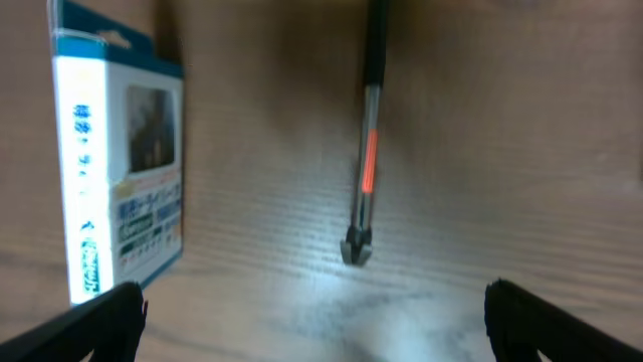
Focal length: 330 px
How far does the camera sit from the spot at column 164, row 26 (cm)? A rough figure will do. Digits only.
Answer: 21
Can you measure the spot at column 17, row 203 to the spot at column 328, row 223 (cm)? A rough figure will do. Digits only.
Answer: 23
Could you work out the distance between the spot at column 417, row 181 and the spot at column 164, row 26 (cm)? A rough figure will do. Digits only.
Answer: 19
Looking at this photo, what's the depth of the spot at column 294, row 23 (cm)? A rough figure will do. Digits only.
Answer: 20
depth of the spot at column 153, row 195
Report lengths in cm. A rough figure will do. Digits only.
Answer: 18
What distance separates the spot at column 417, row 181 from the camera (cm)? A rough figure will do. Digits only.
Answer: 21
Please determine how far apart the spot at column 294, row 23 and the spot at column 612, row 239 are. Report lengths in cm. A rough figure will do. Digits only.
Answer: 24
Need the farther of the spot at column 612, row 239 and the spot at column 17, row 203 from the camera.
Answer: spot at column 17, row 203
